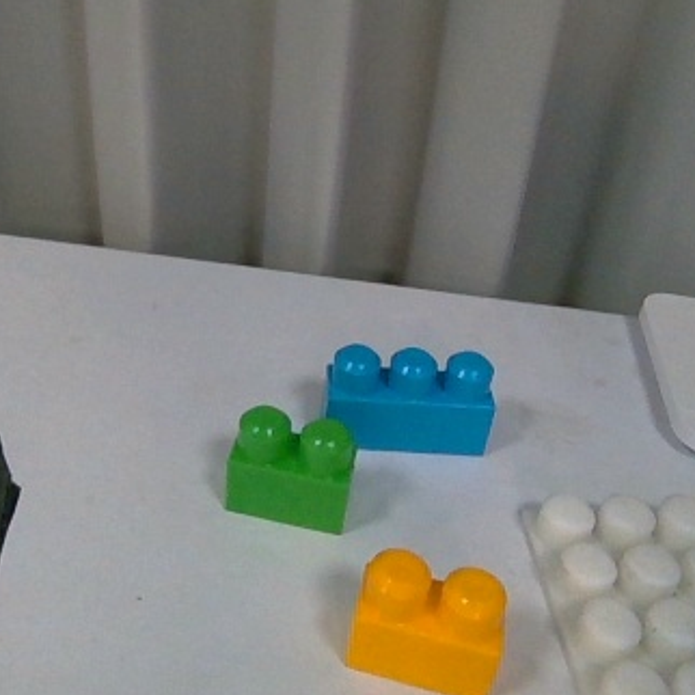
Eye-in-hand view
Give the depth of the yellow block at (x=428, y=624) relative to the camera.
36.3 centimeters.

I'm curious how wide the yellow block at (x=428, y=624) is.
6.3 centimeters.

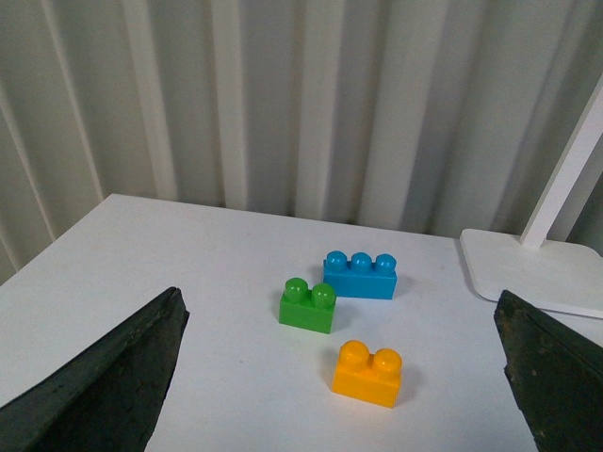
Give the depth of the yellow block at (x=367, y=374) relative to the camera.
36.1 centimeters.

